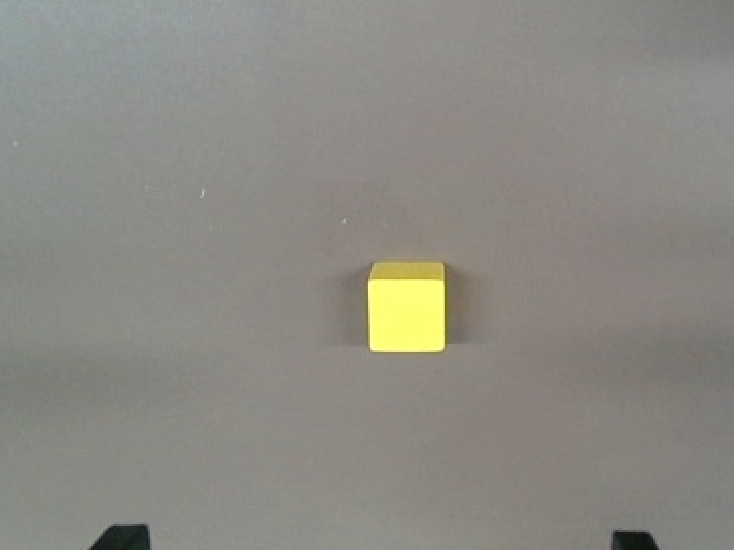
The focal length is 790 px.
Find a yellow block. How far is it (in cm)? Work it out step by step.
Pixel: (407, 306)
Edges: (367, 307), (445, 307)
Size in pixels = 445 - 367 = 78 px
Real size: about 5.0 cm
Distance from the camera = focal length * real size / size in pixels = 790 * 5.0 / 78 = 50.6 cm
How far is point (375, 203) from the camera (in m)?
0.54
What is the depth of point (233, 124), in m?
0.53
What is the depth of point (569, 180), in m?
0.54
